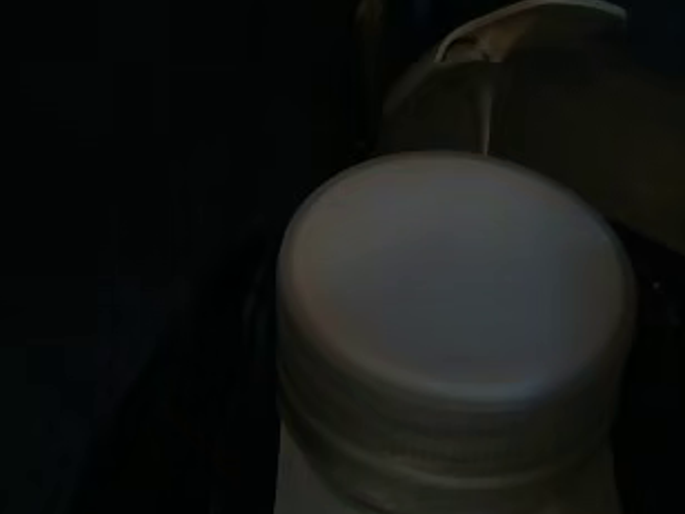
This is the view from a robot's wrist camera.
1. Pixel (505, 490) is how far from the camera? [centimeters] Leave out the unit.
8.6
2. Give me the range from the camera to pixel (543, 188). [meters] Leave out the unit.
0.097
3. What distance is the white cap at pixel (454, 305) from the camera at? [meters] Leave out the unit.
0.085
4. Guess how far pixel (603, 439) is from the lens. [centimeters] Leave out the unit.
8.8
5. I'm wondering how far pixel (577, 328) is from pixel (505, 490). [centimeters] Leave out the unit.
1.7
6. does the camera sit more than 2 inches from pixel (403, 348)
yes
